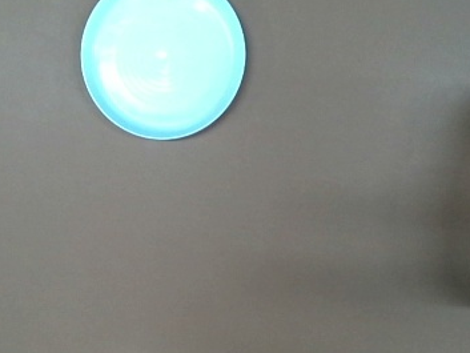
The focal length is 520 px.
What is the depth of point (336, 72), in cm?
58.2
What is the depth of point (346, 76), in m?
0.58
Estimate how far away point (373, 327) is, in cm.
62.0
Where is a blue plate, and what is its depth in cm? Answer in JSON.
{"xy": [163, 41], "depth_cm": 58.2}
